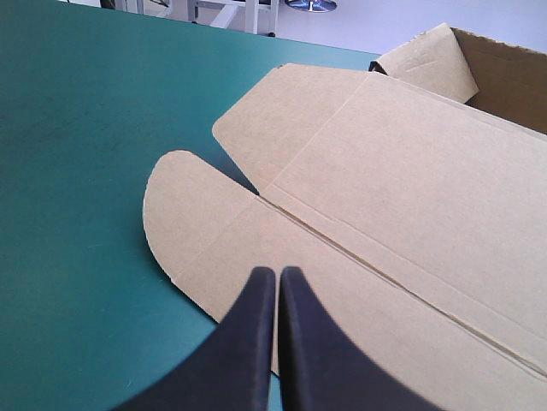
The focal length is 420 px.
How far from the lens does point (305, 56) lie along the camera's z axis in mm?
671

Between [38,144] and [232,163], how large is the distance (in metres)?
0.20

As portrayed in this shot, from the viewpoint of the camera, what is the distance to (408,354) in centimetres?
28.1

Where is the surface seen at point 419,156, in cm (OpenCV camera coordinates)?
(12.6, -2.5, 36.5)

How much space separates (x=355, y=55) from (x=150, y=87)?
1.103 feet

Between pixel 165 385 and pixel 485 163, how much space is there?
348 millimetres

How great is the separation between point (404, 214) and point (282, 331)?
0.855 feet

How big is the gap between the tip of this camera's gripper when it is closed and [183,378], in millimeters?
57

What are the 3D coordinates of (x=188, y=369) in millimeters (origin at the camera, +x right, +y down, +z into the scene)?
(-14, 31, 71)

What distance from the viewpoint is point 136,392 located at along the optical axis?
0.26 meters

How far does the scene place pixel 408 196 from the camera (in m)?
0.35

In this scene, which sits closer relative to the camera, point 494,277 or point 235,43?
point 494,277

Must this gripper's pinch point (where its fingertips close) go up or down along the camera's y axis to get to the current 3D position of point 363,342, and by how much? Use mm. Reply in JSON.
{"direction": "down", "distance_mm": 74}

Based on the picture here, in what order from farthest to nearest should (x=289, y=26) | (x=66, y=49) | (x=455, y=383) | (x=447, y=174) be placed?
(x=289, y=26) → (x=66, y=49) → (x=447, y=174) → (x=455, y=383)

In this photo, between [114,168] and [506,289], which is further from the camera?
[114,168]

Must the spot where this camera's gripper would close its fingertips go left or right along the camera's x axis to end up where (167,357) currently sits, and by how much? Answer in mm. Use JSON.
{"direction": "left", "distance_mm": 70}

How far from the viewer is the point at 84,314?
0.29 m

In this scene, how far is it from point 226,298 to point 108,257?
0.328 ft

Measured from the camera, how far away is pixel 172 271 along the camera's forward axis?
328 millimetres

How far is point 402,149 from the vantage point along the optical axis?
0.37m

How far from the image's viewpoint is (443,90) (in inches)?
19.31

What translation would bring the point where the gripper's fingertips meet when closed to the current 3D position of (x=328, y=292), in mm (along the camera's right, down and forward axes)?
(40, 46, 189)

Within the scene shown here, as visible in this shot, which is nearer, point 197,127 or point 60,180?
point 60,180

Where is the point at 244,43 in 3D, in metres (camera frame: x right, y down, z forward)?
(-0.045, -0.231, 0.687)

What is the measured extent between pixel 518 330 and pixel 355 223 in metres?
0.13

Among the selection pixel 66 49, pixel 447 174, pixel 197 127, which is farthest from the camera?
pixel 66 49

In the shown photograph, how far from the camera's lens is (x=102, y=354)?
0.900ft
